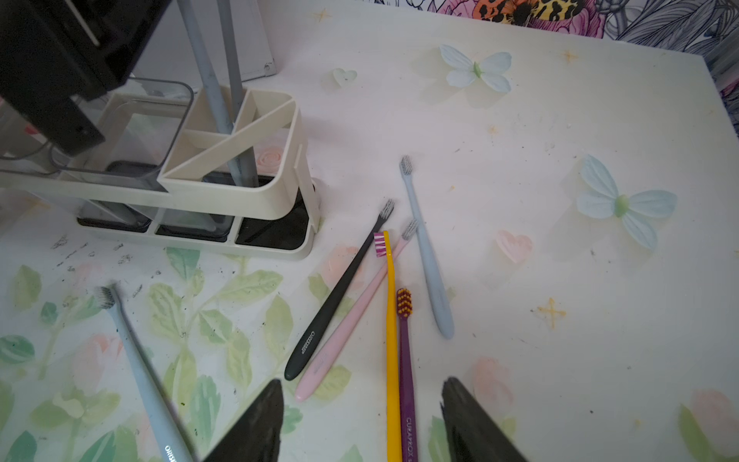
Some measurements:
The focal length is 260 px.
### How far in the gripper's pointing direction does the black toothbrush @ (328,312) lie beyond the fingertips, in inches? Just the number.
4.7

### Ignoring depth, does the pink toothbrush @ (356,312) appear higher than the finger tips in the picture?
yes

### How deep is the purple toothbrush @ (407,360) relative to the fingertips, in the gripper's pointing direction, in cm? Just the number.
9.4

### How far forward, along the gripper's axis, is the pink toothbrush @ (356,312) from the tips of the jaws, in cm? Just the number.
12.2

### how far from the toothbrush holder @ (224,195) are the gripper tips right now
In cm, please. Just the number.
13.3

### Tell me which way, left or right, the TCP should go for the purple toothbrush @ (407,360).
right

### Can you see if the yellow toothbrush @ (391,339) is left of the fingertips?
no

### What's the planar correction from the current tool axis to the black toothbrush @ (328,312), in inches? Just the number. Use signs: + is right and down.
(-1.3, 2.8)

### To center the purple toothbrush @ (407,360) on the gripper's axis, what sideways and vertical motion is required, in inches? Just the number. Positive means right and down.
(1.4, 3.8)

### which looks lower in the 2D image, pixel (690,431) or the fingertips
pixel (690,431)

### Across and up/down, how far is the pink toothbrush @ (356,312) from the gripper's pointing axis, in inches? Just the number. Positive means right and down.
(-0.3, 2.9)

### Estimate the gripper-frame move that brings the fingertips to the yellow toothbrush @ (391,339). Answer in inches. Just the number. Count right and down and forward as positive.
(0.9, 3.2, 4.0)

